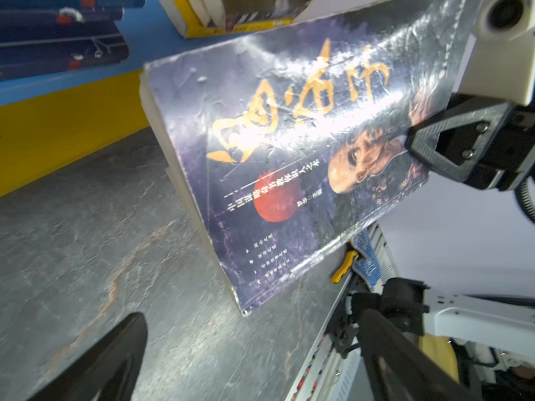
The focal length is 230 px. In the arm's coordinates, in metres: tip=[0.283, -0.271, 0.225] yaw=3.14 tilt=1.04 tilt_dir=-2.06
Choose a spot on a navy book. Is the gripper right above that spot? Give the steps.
Navy book: at (283, 113)
Spot straight below the gripper: (125, 313)
Gap right in the picture ~ 0.011 m
Gap up in the picture ~ 0.099 m
Picture right, in the arm's axes = (cos(yaw), sin(yaw)) = (cos(3.14), sin(3.14)) = (-1.000, 0.002)
Picture up, in the arm's axes = (-sin(yaw), cos(yaw)) = (-0.002, -1.000)
Move = gap right * picture right + gap up * picture up = 0.011 * (-1.000, 0.002) + 0.099 * (-0.002, -1.000) = (-0.011, -0.099) m
Goal = tip + move = (0.283, -0.271) + (-0.011, -0.099) = (0.272, -0.370) m
Distance to move = sqrt((-0.011)**2 + (-0.099)**2) = 0.100 m
Lined up (within 0.02 m)? 0.100 >= 0.02, so no
